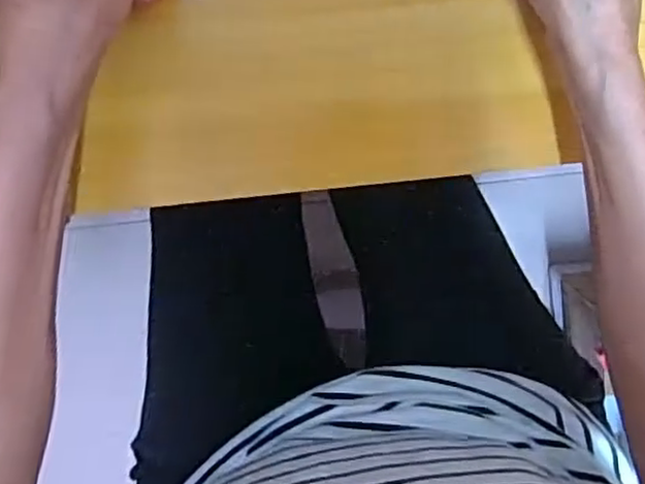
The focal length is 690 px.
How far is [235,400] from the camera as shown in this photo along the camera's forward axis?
52.4cm

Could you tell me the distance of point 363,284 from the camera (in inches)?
20.52

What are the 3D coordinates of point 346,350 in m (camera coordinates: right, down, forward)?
(0.021, 0.078, 0.530)

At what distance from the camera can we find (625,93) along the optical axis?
0.28 m

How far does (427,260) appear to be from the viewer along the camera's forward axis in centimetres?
50.3

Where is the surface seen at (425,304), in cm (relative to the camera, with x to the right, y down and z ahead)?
(7.8, 4.5, 51.2)

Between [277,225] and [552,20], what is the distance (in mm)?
272

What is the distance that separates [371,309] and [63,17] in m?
0.31

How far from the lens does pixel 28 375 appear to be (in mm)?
320

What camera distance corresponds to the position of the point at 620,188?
0.987 ft

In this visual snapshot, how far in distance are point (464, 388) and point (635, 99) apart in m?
0.23

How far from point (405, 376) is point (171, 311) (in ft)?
0.54

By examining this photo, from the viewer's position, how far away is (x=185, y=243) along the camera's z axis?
19.39 inches

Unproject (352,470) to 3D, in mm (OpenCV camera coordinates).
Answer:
(17, 106, 344)

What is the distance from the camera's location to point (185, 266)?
497 millimetres

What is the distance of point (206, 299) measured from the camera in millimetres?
508

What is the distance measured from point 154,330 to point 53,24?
26.4 centimetres

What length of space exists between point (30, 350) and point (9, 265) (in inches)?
1.54
